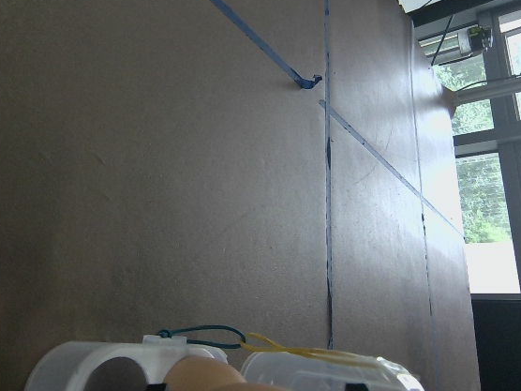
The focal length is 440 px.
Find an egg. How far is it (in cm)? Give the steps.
Location: (193, 372)
Endpoints: (168, 373), (239, 373)
Apparent size = 239 - 168 = 71 px
Real size ≈ 3.4 cm
Distance = focal length * real size / apparent size = 440 * 3.4 / 71 = 21.1 cm
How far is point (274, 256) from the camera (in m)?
0.368
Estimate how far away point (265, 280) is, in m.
0.352
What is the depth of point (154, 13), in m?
0.293
